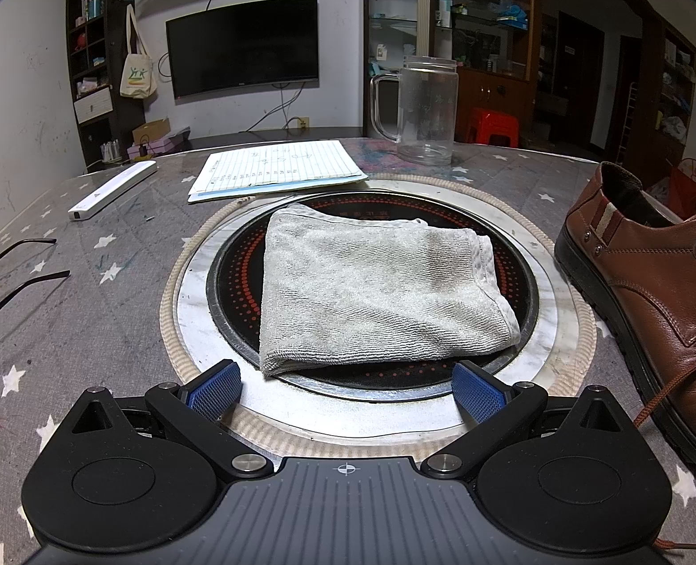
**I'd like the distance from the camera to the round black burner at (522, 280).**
Maybe 210 millimetres.

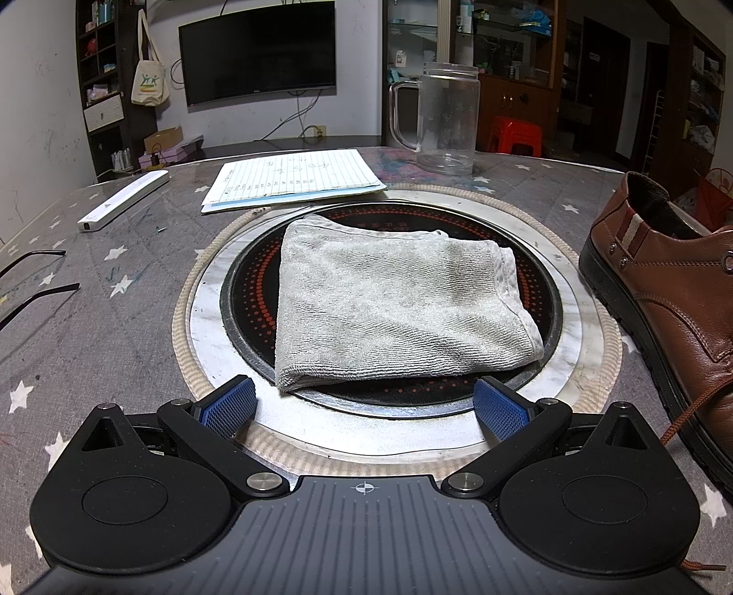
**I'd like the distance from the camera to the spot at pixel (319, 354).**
Maybe 155 millimetres.

